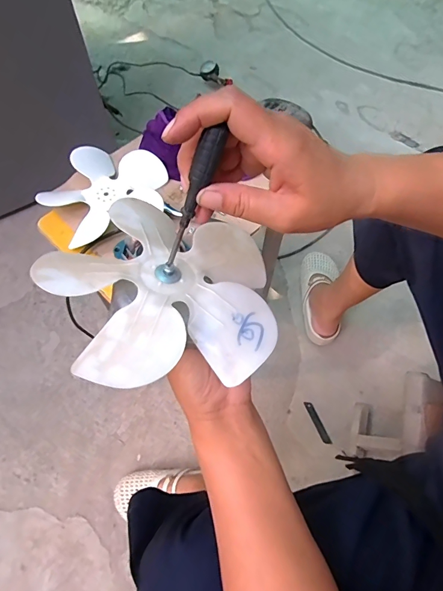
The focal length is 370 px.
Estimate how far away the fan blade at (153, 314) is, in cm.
28.9
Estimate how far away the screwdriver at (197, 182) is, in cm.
24.9
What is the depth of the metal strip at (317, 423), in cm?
84.6
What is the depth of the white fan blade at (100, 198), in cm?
54.9
